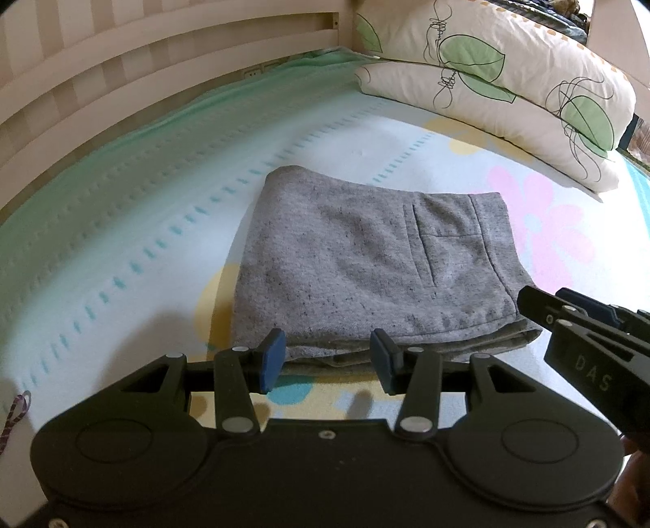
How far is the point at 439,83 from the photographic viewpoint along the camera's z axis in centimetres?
53.3

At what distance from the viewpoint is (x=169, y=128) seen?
540 mm

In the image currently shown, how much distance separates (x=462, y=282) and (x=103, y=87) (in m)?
0.733

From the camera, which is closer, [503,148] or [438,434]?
[438,434]

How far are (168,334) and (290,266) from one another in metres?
0.130

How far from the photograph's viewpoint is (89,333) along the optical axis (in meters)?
0.236

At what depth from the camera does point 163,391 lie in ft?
0.218

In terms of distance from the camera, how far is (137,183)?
406mm

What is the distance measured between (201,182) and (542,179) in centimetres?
58.9

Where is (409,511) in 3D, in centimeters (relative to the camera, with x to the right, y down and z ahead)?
(1.3, 4.0, 3.8)

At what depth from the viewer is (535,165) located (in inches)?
18.98

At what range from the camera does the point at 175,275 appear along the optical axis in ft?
0.955

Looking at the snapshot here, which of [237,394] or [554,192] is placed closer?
[237,394]

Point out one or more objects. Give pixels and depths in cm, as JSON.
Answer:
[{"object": "stitched pocket", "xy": [442, 243], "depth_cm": 29.9}, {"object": "grey pants", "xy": [365, 260], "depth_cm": 28.6}, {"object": "bed", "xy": [121, 227], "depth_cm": 33.9}]

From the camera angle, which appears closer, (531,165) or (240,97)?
(531,165)

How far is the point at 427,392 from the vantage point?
73mm

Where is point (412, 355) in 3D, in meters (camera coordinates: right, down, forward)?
(0.029, 0.030, 0.102)

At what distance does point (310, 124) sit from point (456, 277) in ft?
1.347
